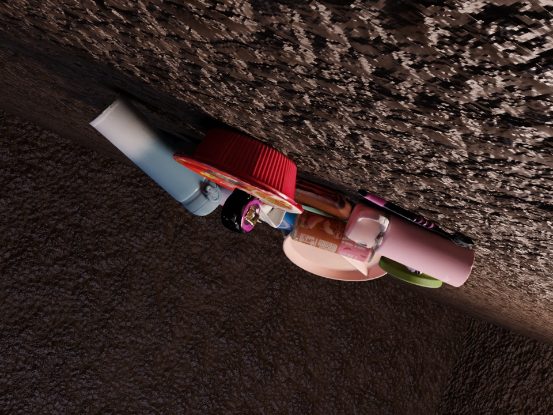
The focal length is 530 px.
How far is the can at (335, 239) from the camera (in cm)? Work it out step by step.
Edges: (293, 227), (373, 252)
Actual size parallel to the image plane: about 14.7 cm
Apparent size = sqrt((373 - 293)^2 + (252 - 227)^2) = 84 px
Distance from the camera = focal length * actual size / apparent size = 530 * 14.7 / 84 = 92.8 cm
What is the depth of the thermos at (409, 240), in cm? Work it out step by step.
Edges: (348, 218), (471, 270)
Actual size parallel to the image plane: about 20.5 cm
Apparent size = sqrt((471 - 348)^2 + (270 - 218)^2) = 134 px
Distance from the camera = focal length * actual size / apparent size = 530 * 20.5 / 134 = 81.1 cm
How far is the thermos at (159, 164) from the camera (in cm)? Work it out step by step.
Edges: (104, 109), (216, 207)
Actual size parallel to the image plane: about 22.7 cm
Apparent size = sqrt((216 - 104)^2 + (207 - 109)^2) = 149 px
Distance from the camera = focal length * actual size / apparent size = 530 * 22.7 / 149 = 80.7 cm
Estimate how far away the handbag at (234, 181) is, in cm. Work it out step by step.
Edges: (174, 159), (294, 201)
Actual size parallel to the image plane: about 22.7 cm
Apparent size = sqrt((294 - 174)^2 + (201 - 159)^2) = 127 px
Distance from the camera = focal length * actual size / apparent size = 530 * 22.7 / 127 = 94.7 cm
